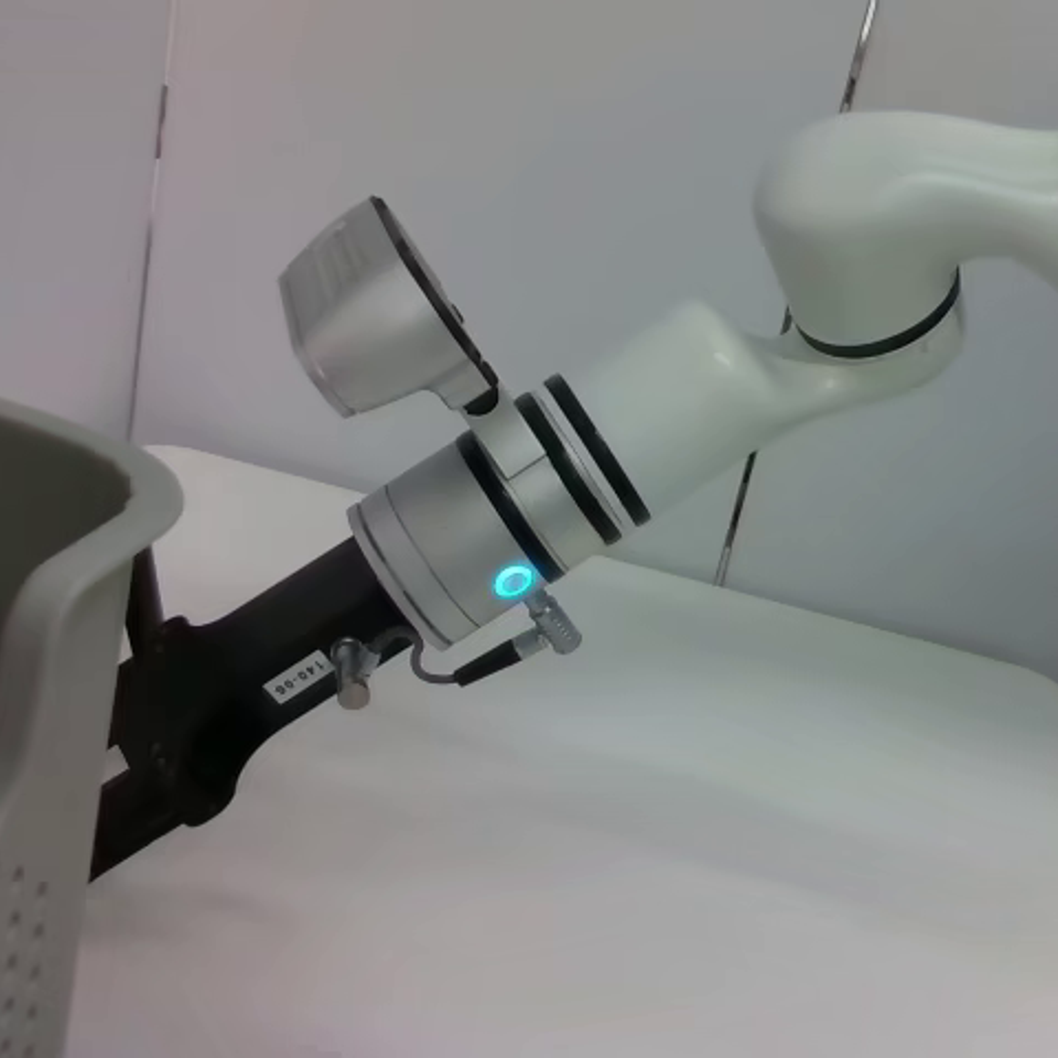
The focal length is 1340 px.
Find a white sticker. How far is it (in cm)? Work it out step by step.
Pixel: (314, 666)
Edge pixels: (269, 694), (328, 660)
Span in pixels = sqrt((328 - 269)**2 + (694 - 660)**2) = 68 px
Actual span ~ 2.1 cm
Distance = focal length * actual span / span in pixels = 1340 * 2.1 / 68 = 41.4 cm
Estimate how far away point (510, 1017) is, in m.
0.426
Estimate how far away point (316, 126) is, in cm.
77.7
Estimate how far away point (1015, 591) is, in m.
0.812
